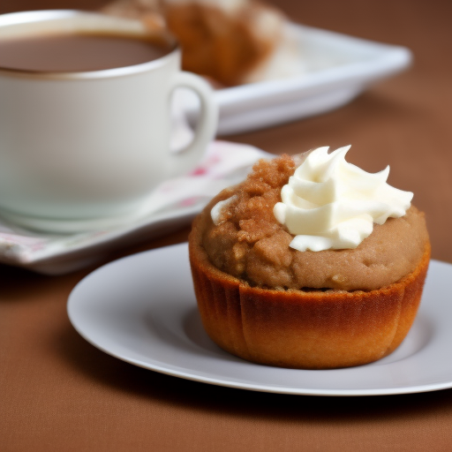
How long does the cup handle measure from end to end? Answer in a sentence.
Measured along its longest side, the cup handle is about 4.0 cm.
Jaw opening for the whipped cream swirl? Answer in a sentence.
The real-world width of the whipped cream swirl is close to 4.4 cm.
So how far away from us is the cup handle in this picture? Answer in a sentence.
From the viewpoint of this photo, the cup handle is 54.3 cm away.
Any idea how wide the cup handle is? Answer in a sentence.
Width-wise, the cup handle comes in at 2.4 cm.
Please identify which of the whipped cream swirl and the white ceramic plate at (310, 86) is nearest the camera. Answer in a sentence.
In this photo, of the whipped cream swirl and the white ceramic plate at (310, 86), the one closer to the camera is the whipped cream swirl.
